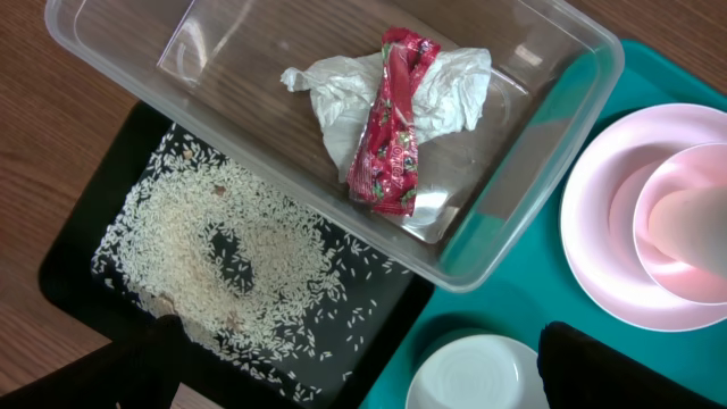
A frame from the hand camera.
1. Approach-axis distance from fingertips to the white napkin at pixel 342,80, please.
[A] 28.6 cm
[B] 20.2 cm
[B]
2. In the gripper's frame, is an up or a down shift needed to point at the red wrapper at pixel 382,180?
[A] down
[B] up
[A]
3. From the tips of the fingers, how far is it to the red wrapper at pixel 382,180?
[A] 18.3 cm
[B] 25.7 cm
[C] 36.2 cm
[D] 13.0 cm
[A]
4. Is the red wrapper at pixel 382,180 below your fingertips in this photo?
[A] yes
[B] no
[B]
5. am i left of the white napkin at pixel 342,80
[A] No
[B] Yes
[A]
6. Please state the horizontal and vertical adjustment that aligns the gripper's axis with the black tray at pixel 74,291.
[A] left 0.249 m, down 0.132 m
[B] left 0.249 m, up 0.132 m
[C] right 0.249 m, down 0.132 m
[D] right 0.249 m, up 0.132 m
[A]
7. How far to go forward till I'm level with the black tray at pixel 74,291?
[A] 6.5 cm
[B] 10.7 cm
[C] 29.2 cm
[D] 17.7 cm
[D]
